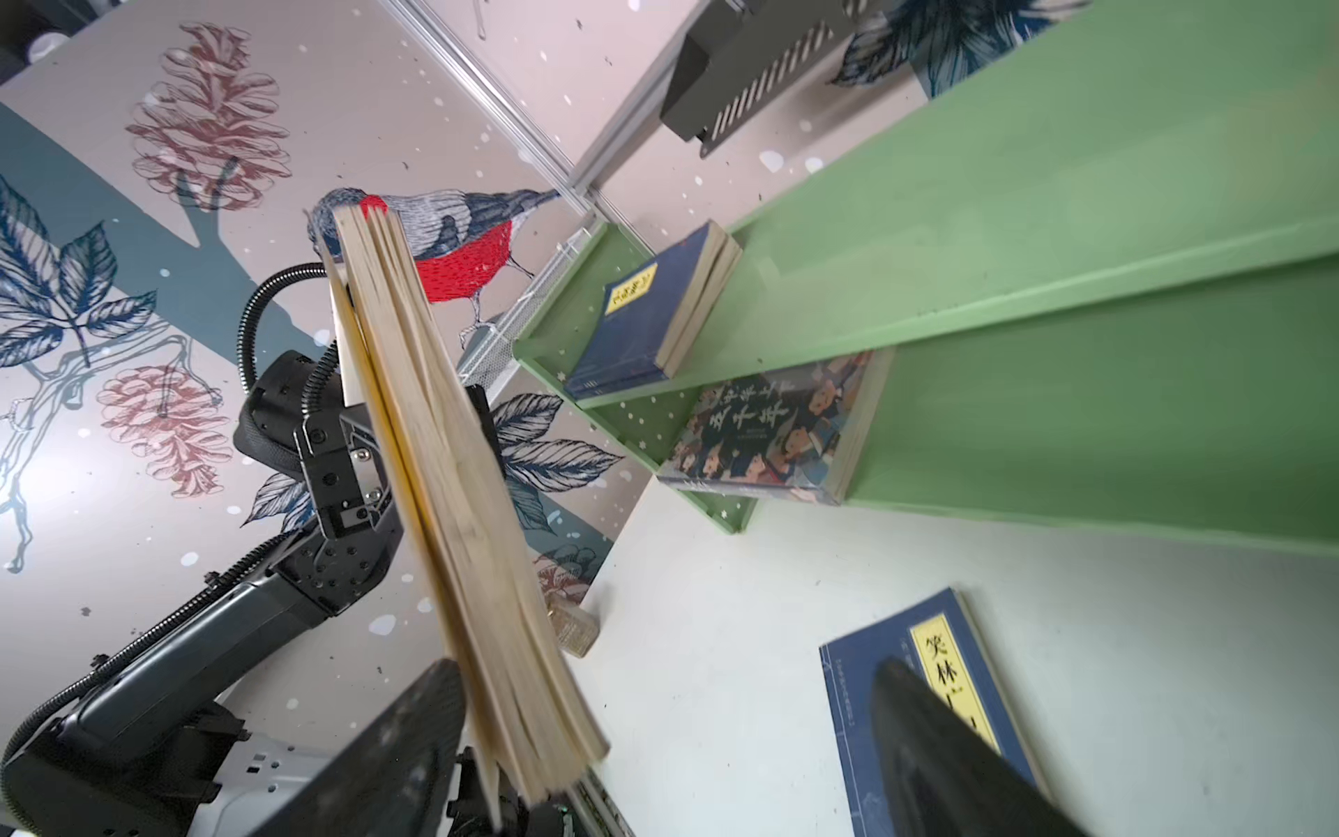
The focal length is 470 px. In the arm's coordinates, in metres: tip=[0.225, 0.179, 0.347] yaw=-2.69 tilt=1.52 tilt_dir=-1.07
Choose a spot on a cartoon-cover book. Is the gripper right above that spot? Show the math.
Cartoon-cover book: pixel (768, 441)
Where the gripper would land: below the picture
Offset right in the picture ≈ -0.030 m
Offset up in the picture ≈ 0.296 m
Picture right, in the arm's axes = (cos(yaw), sin(yaw)) = (cos(-2.69), sin(-2.69)) = (-0.900, -0.436)
Picture up, in the arm's axes = (-sin(yaw), cos(yaw)) = (0.436, -0.900)
Move = offset right × picture right + offset up × picture up = -0.030 × (-0.900, -0.436) + 0.296 × (0.436, -0.900) = (0.156, -0.253) m
Goal = tip + move = (0.225, 0.179) + (0.156, -0.253) = (0.381, -0.074) m
Length of the move = √(0.156² + (-0.253)²) = 0.297 m
Lined up (within 0.02 m)? 0.297 ≥ 0.02, so no
